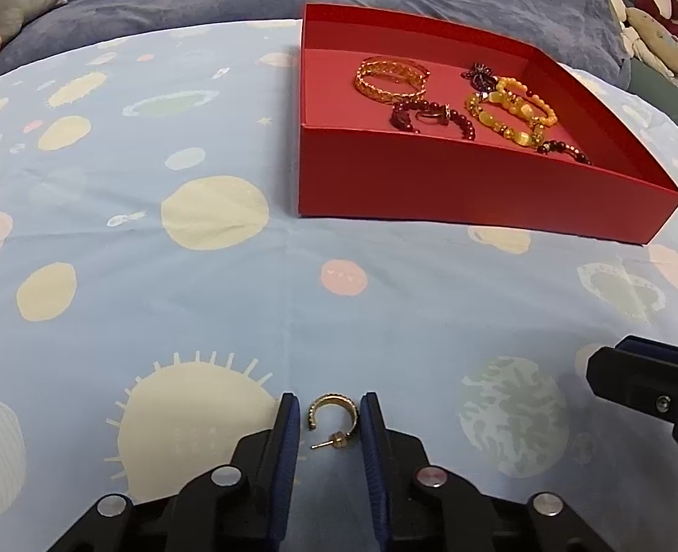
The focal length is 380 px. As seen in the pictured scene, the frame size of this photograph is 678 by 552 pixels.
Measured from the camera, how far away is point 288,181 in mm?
195

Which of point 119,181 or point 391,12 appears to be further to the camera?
point 391,12

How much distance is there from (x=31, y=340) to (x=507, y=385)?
0.663 ft

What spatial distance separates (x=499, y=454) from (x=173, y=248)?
16.0 centimetres

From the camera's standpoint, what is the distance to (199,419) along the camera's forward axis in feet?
0.388

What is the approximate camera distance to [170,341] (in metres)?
0.134

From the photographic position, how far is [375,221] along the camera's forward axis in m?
0.183

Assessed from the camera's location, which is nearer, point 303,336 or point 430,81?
point 303,336

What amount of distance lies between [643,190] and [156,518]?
0.855 ft

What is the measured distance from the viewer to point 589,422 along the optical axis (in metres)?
0.130

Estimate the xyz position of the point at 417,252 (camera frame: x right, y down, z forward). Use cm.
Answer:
(3.6, -1.1, 17.4)

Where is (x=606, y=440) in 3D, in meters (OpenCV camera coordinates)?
(0.118, 0.069, 0.125)

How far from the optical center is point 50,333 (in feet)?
0.419

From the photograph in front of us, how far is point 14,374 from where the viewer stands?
0.114m

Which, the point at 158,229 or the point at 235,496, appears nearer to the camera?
the point at 235,496

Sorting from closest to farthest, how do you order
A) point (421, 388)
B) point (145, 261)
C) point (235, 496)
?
1. point (235, 496)
2. point (421, 388)
3. point (145, 261)

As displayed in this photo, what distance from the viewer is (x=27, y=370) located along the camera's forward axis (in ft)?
0.381

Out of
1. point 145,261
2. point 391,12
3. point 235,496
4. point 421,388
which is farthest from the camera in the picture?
point 391,12

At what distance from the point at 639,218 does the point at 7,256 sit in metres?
0.370

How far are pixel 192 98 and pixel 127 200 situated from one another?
0.116 m

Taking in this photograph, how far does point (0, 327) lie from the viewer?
0.409 ft

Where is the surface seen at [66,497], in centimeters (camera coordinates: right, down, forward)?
(-9.5, 7.5, 9.1)

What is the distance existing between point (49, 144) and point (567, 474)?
1.186ft
